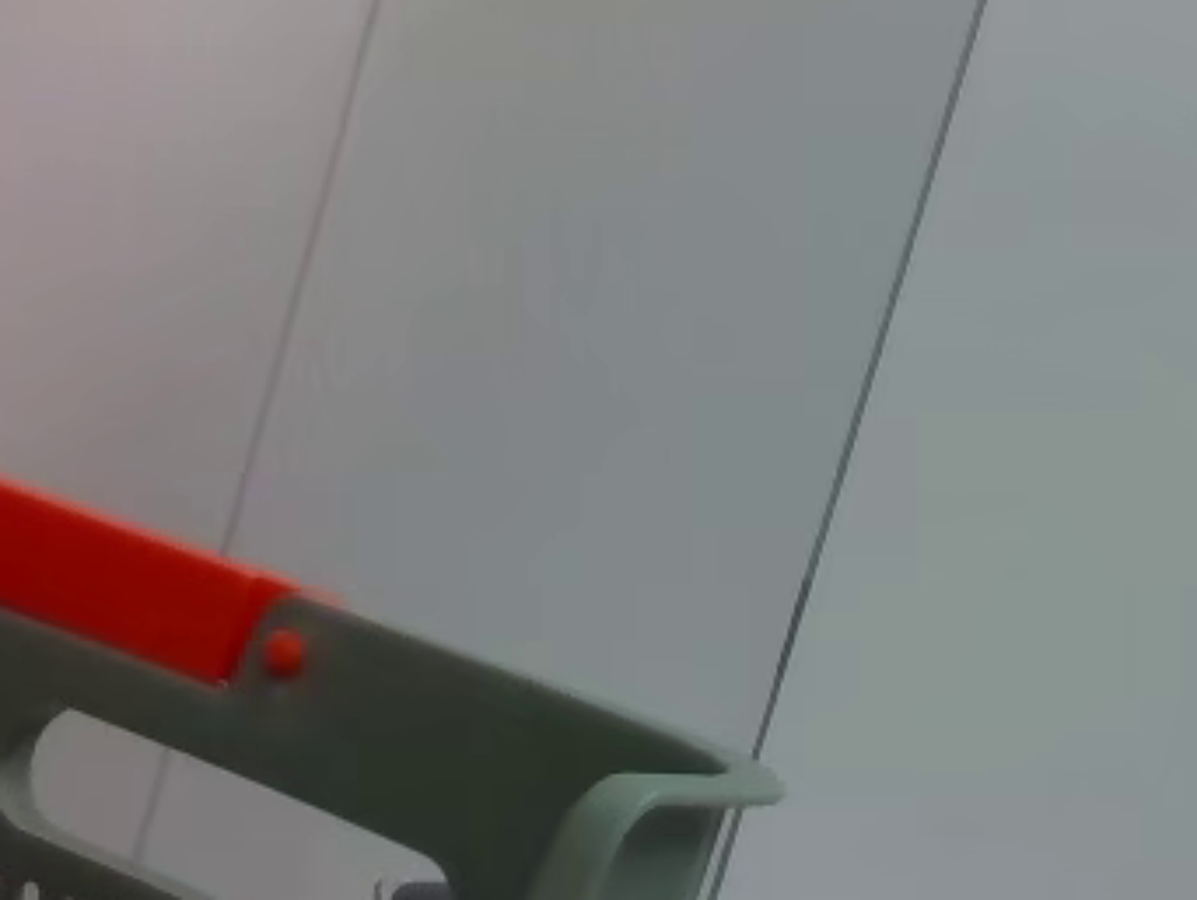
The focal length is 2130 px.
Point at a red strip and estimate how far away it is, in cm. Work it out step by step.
Location: (8, 551)
Edges: (24, 613), (64, 500)
Size in the image = sqrt((64 - 24)^2 + (613 - 500)^2) = 120 px
Real size ≈ 2.4 cm
Depth = focal length * real size / size in the image = 2130 * 2.4 / 120 = 42.6 cm
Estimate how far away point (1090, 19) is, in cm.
89.0
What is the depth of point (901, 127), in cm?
87.0
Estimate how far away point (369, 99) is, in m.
0.59
